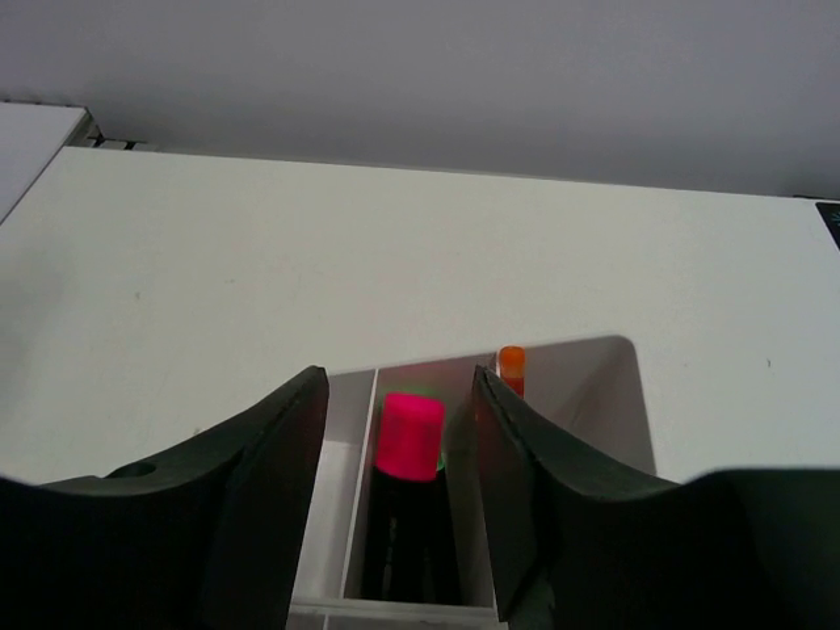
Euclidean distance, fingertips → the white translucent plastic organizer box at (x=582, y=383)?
~4.0 in.
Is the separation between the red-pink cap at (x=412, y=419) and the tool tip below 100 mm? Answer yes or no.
Yes.
